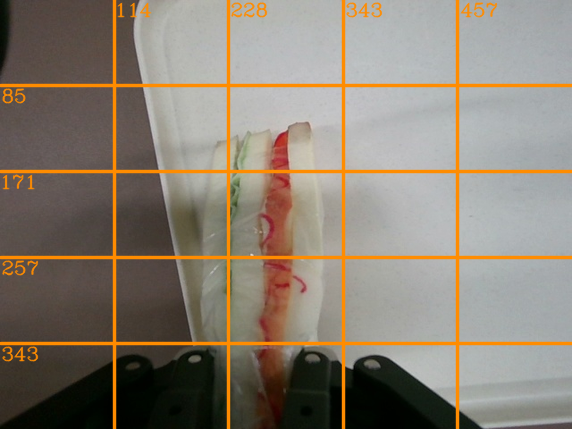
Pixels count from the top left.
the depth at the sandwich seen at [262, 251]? 5.3 in
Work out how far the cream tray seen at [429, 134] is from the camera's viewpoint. 7.3 in
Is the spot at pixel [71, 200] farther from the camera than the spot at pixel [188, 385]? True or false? true
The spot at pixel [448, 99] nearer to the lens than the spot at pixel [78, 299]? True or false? true
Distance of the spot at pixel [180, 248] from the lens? 7.7 in
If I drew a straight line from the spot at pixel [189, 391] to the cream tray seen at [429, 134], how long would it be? 6.5 in
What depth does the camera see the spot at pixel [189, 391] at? 3.7 in
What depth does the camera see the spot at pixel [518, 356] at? 8.0 in
